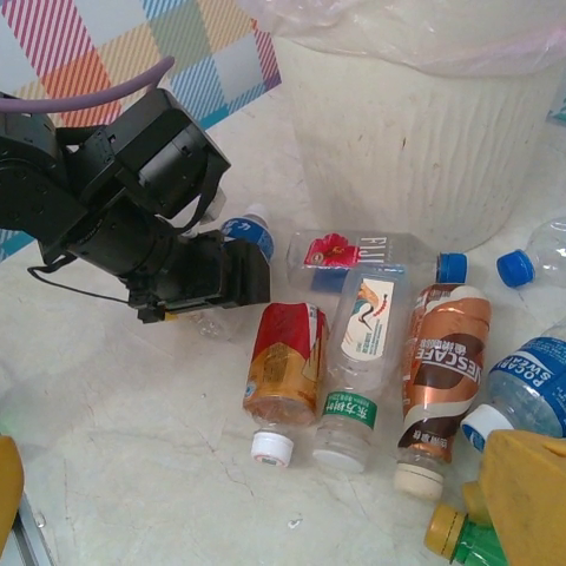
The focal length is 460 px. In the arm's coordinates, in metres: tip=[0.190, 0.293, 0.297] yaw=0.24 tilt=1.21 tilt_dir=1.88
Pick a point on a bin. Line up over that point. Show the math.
Bin: at (425, 130)
Going straight down, the gripper lands: below the image
Offset right in the image ~ 0.116 m
Offset up in the image ~ 0.280 m
Image right, in the arm's axes = (cos(yaw), sin(yaw)) = (cos(0.24), sin(0.24)) = (0.971, 0.238)
Image up, in the arm's axes = (-sin(yaw), cos(yaw)) = (-0.238, 0.971)
Move = offset right * image right + offset up * image up = 0.116 * (0.971, 0.238) + 0.280 * (-0.238, 0.971) = (0.046, 0.299) m
Goal = tip + move = (0.190, 0.293) + (0.046, 0.299) = (0.236, 0.592) m
Length of the move = sqrt(0.046**2 + 0.299**2) = 0.303 m
Lined up already (within 0.02 m)? 0.303 >= 0.02, so no
